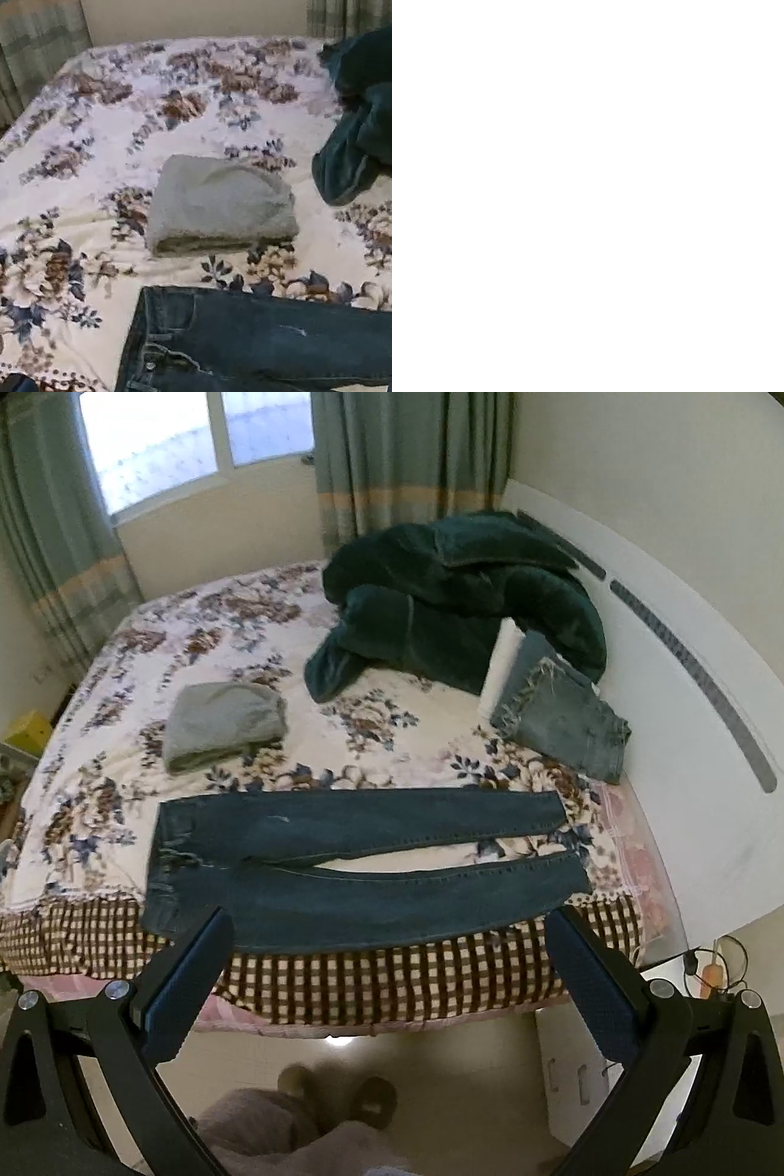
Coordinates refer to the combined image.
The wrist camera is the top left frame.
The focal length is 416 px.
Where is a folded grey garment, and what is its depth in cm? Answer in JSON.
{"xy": [219, 207], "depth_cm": 82.2}
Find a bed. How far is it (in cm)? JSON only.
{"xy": [39, 280], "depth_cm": 83.8}
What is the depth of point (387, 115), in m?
0.829
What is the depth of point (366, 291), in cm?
76.2
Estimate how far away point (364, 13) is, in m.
1.497
